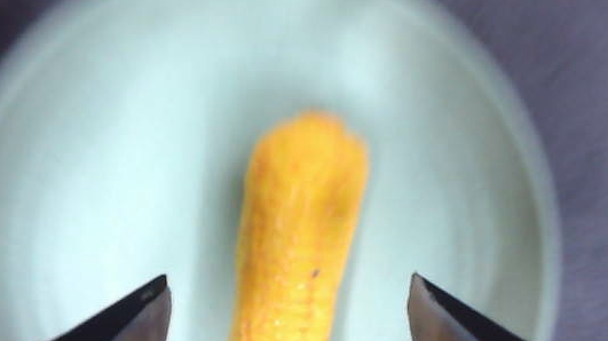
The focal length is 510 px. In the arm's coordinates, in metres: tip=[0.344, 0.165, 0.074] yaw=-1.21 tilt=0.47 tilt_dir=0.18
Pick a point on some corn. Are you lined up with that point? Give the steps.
Corn: at (295, 282)
Where the gripper would land: (283, 280)
Offset right in the image ≈ 0.004 m
Offset up in the image ≈ 0.000 m
Image right, in the arm's axes = (cos(yaw), sin(yaw)) = (cos(-1.21), sin(-1.21)) = (0.353, -0.936)
Image up, in the arm's axes = (-sin(yaw), cos(yaw)) = (0.936, 0.353)
Move = offset right * image right + offset up * image up = 0.004 * (0.353, -0.936) + 0.000 * (0.936, 0.353) = (0.001, -0.004) m
New position = tip + move = (0.344, 0.165) + (0.001, -0.004) = (0.345, 0.161) m
Length of the move = sqrt(0.001^2 + (-0.004)^2) = 0.004 m
Lined up (within 0.02 m)? 0.004 < 0.02, so yes
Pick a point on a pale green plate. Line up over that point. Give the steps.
Pale green plate: at (65, 143)
Where the gripper would land: (283, 280)
Offset right in the image ≈ -0.074 m
Offset up in the image ≈ 0.045 m
Image right, in the arm's axes = (cos(yaw), sin(yaw)) = (cos(-1.21), sin(-1.21)) = (0.353, -0.936)
Image up, in the arm's axes = (-sin(yaw), cos(yaw)) = (0.936, 0.353)
Move = offset right * image right + offset up * image up = -0.074 * (0.353, -0.936) + 0.045 * (0.936, 0.353) = (0.016, 0.085) m
New position = tip + move = (0.344, 0.165) + (0.016, 0.085) = (0.360, 0.250) m
Length of the move = sqrt(0.016^2 + 0.085^2) = 0.086 m
Lined up already (within 0.02 m)? 0.086 >= 0.02, so no
